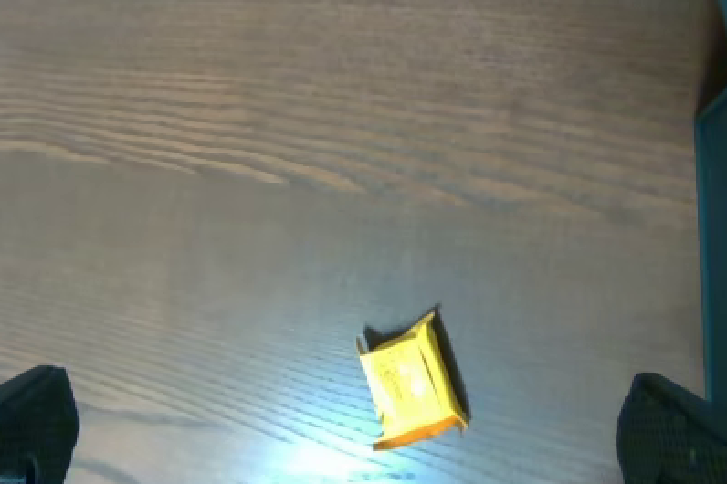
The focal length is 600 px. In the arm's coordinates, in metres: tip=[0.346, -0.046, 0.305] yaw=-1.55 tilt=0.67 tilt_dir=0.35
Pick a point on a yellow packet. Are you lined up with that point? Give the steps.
Yellow packet: at (417, 402)
Where the gripper would land if lowered vertically: (454, 320)
Gap right in the picture ≈ -0.022 m
Gap up in the picture ≈ -0.051 m
Picture right, in the arm's axes = (cos(yaw), sin(yaw)) = (cos(-1.55), sin(-1.55)) = (0.021, -1.000)
Picture up, in the arm's axes = (-sin(yaw), cos(yaw)) = (1.000, 0.021)
Move = gap right * picture right + gap up * picture up = -0.022 * (0.021, -1.000) + (-0.051) * (1.000, 0.021) = (-0.051, 0.021) m
Target = tip + move = (0.346, -0.046) + (-0.051, 0.021) = (0.295, -0.025) m
Length of the move = sqrt((-0.051)^2 + 0.021^2) = 0.055 m
Lined up (within 0.02 m)? 0.055 >= 0.02, so no
